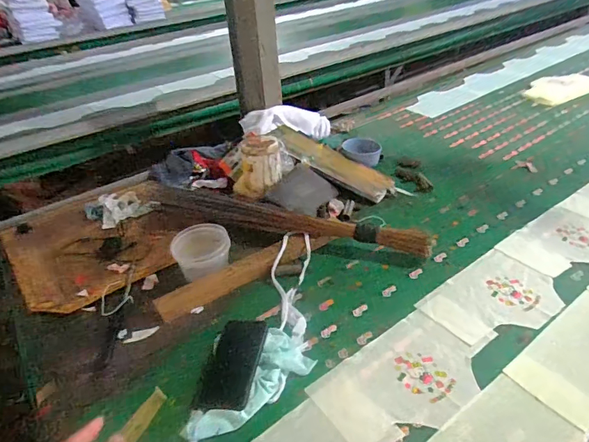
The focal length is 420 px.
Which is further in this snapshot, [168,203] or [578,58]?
[578,58]

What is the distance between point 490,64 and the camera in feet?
6.888

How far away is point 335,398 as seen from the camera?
2.099 ft

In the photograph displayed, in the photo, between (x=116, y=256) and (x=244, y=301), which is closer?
(x=244, y=301)

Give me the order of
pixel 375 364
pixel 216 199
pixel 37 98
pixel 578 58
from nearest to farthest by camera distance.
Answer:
pixel 375 364 → pixel 216 199 → pixel 578 58 → pixel 37 98

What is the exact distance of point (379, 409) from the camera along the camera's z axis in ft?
2.034

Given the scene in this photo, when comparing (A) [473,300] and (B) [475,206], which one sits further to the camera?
(B) [475,206]

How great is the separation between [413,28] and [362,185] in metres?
1.814

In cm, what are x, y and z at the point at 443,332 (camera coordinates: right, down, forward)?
(25.5, 19.2, 71.7)

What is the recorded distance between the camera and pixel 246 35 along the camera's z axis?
130.7cm

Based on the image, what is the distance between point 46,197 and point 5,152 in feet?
0.737

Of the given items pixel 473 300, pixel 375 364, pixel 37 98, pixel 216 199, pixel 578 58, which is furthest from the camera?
pixel 37 98

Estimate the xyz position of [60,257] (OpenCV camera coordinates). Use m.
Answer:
(-0.521, 0.081, 0.929)

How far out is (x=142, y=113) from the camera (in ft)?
6.216

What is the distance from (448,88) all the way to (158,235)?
144.5 centimetres

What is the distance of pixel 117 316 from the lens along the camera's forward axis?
0.801 meters

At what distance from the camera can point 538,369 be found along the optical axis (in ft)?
2.148

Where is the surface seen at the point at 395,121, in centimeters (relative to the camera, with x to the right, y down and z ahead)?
(36.2, -35.7, 150.4)

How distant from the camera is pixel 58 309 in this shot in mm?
811

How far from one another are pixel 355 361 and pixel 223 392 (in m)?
0.217

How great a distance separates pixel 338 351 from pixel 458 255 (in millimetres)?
358

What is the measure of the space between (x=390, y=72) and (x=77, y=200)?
1990 mm

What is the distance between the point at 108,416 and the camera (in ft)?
1.984
